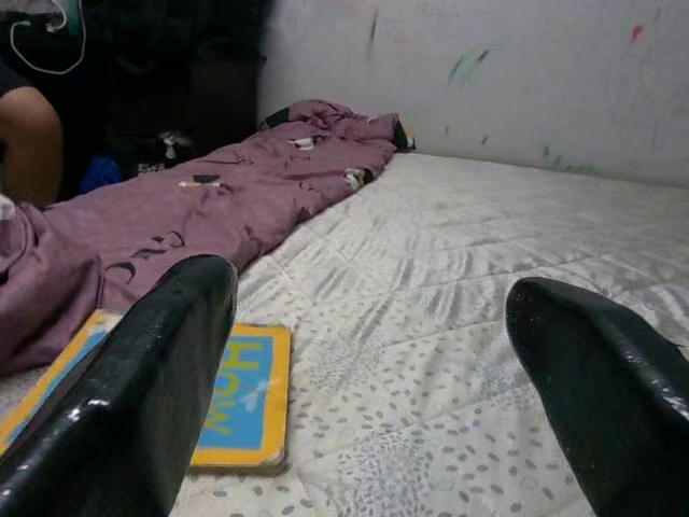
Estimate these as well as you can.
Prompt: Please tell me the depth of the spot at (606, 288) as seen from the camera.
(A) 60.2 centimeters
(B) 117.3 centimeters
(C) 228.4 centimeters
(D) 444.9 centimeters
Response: (A)

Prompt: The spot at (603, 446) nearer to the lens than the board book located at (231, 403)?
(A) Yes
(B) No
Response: (A)

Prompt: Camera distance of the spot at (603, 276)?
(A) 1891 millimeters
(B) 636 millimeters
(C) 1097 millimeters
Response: (B)

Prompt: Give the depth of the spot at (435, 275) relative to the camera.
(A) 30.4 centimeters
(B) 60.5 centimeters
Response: (B)

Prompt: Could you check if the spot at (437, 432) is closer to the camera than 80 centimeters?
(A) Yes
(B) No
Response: (A)

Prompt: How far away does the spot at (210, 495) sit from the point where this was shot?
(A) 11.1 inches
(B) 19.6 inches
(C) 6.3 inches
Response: (A)

